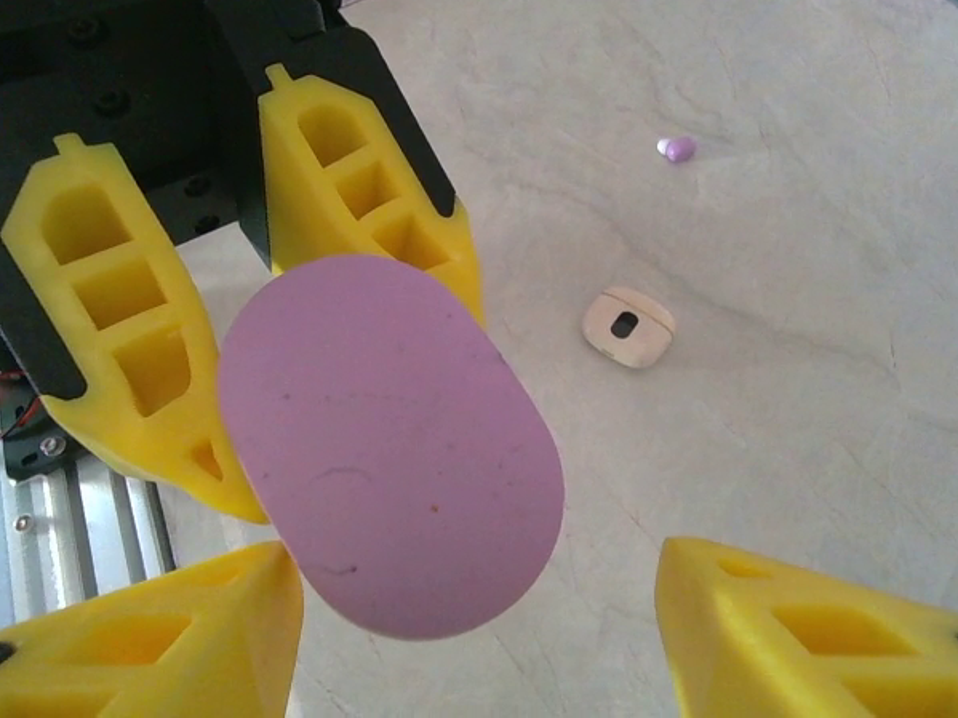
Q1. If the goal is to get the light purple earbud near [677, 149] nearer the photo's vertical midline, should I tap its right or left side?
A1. right

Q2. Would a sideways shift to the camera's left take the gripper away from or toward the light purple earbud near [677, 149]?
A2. away from

